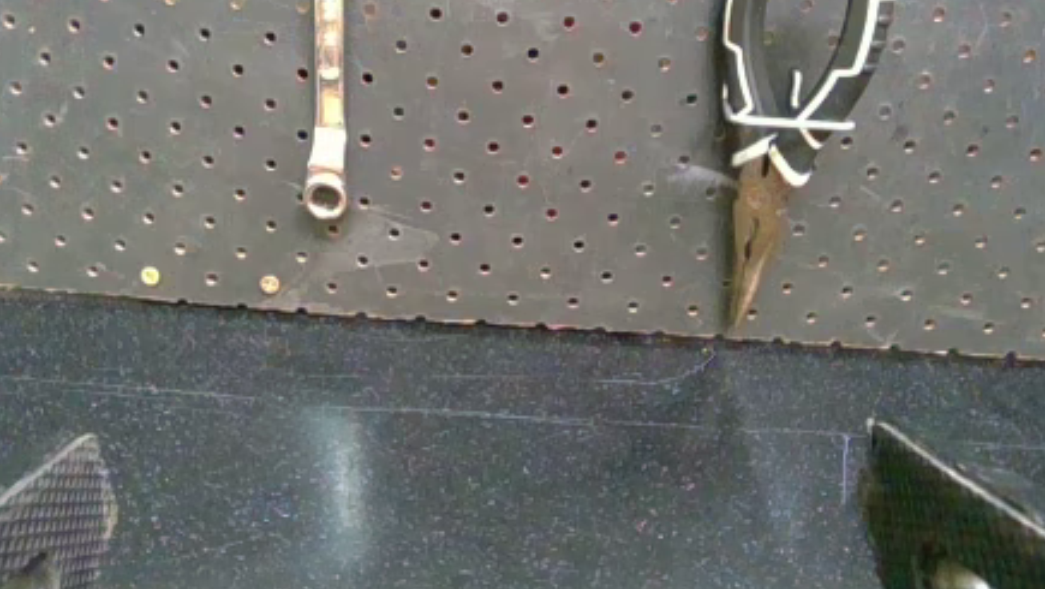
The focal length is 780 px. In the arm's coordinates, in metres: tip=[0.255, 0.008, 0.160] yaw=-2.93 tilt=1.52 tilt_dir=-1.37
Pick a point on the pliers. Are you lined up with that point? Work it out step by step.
Pliers: at (784, 116)
Spot straight below the gripper: below the image
Offset right in the image: about 0.105 m
Offset up in the image: about 0.196 m
Image right, in the arm's axes = (cos(yaw), sin(yaw)) = (cos(-2.93), sin(-2.93)) = (-0.978, -0.210)
Image up, in the arm's axes = (-sin(yaw), cos(yaw)) = (0.210, -0.978)
Move = offset right * image right + offset up * image up = 0.105 * (-0.978, -0.210) + 0.196 * (0.210, -0.978) = (-0.062, -0.214) m
Target = tip + move = (0.255, 0.008) + (-0.062, -0.214) = (0.193, -0.206) m
Distance to move = sqrt((-0.062)^2 + (-0.214)^2) = 0.223 m
Lined up (within 0.02 m)? 0.223 >= 0.02, so no
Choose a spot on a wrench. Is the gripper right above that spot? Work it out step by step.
Wrench: at (325, 195)
Spot straight below the gripper: below the image
Offset right in the image: about -0.065 m
Offset up in the image: about 0.210 m
Image right, in the arm's axes = (cos(yaw), sin(yaw)) = (cos(-2.93), sin(-2.93)) = (-0.978, -0.210)
Image up, in the arm's axes = (-sin(yaw), cos(yaw)) = (0.210, -0.978)
Move = offset right * image right + offset up * image up = -0.065 * (-0.978, -0.210) + 0.210 * (0.210, -0.978) = (0.108, -0.192) m
Target = tip + move = (0.255, 0.008) + (0.108, -0.192) = (0.363, -0.184) m
Distance to move = sqrt(0.108^2 + (-0.192)^2) = 0.220 m
Lined up (within 0.02 m)? 0.220 >= 0.02, so no
